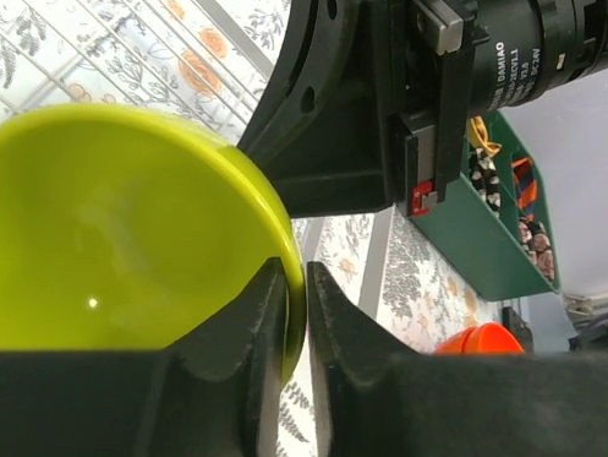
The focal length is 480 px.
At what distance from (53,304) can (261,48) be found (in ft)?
1.094

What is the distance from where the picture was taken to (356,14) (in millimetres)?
133

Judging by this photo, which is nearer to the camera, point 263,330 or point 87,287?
point 263,330

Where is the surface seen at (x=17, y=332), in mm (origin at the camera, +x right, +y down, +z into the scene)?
(-95, 35, 159)

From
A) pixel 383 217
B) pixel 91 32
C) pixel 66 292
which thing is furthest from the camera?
pixel 383 217

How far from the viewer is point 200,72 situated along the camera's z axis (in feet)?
1.189

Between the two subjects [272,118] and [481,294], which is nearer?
[272,118]

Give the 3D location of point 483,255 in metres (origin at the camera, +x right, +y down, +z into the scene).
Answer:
(0.199, 0.029, 0.534)

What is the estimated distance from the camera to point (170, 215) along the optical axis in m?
0.171

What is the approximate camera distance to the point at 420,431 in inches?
1.42

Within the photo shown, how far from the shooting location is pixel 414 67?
15.9 centimetres

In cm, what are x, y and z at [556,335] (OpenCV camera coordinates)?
(39.6, 16.7, 75.7)

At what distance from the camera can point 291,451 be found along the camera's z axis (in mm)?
306

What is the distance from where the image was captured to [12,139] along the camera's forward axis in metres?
0.126

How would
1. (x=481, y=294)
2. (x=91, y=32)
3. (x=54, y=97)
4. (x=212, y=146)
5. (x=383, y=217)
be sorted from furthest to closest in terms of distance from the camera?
(x=481, y=294), (x=383, y=217), (x=91, y=32), (x=54, y=97), (x=212, y=146)

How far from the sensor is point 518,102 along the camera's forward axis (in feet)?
0.591

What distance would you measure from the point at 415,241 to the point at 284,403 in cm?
26.7

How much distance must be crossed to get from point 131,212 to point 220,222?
3.2 centimetres

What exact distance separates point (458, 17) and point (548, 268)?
0.536 meters

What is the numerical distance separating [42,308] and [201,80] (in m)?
0.242

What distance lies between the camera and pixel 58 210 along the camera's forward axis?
156 millimetres

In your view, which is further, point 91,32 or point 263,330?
point 91,32

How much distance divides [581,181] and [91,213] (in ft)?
2.376
